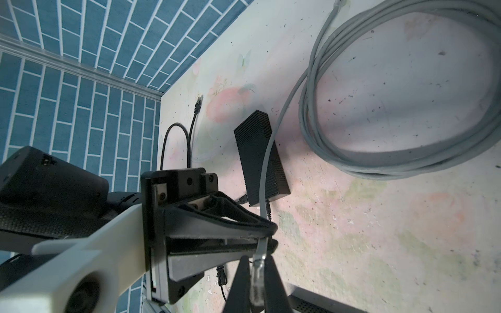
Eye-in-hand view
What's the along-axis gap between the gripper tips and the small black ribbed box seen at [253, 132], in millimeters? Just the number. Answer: 227
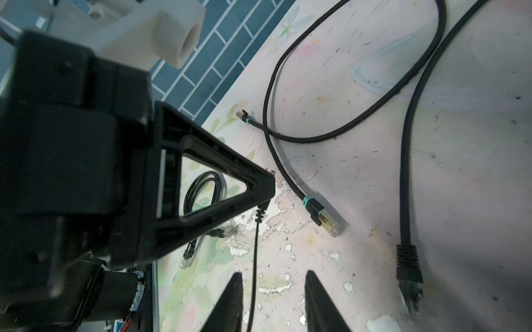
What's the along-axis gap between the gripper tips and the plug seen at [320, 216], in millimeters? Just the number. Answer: 76
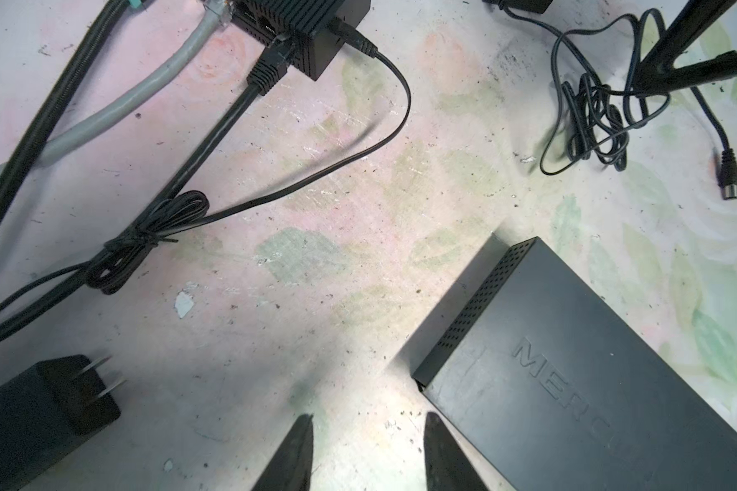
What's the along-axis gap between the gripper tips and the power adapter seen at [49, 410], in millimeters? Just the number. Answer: 18
